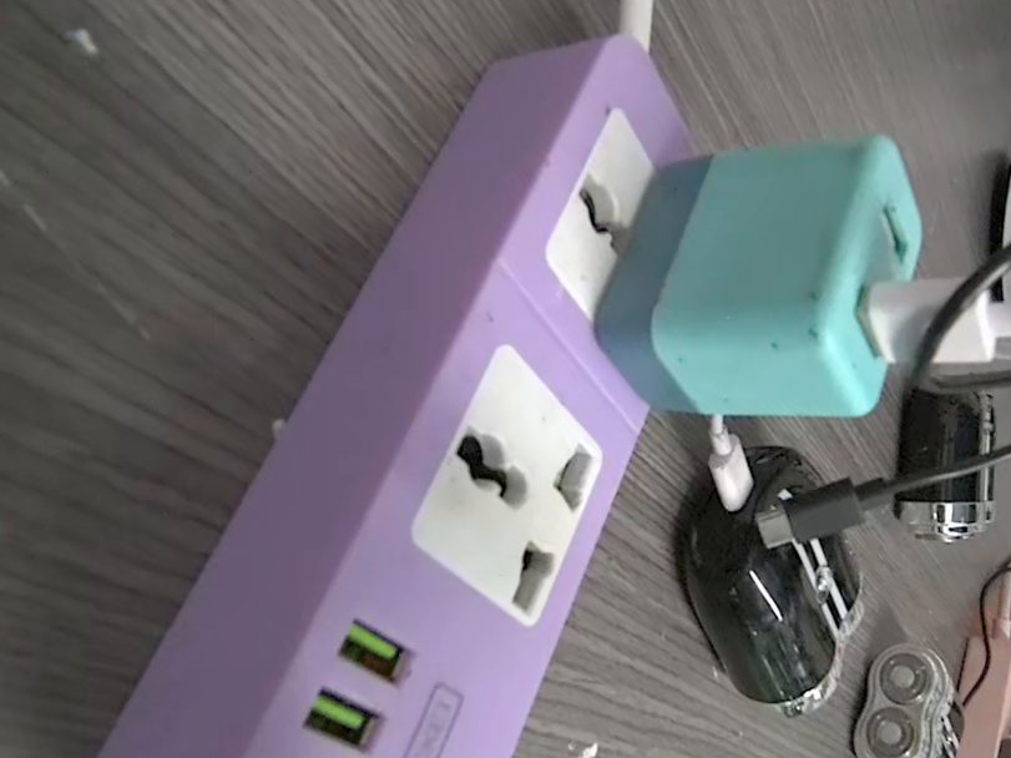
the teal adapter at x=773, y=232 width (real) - 5.1 cm.
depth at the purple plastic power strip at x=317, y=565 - 11.4 cm.
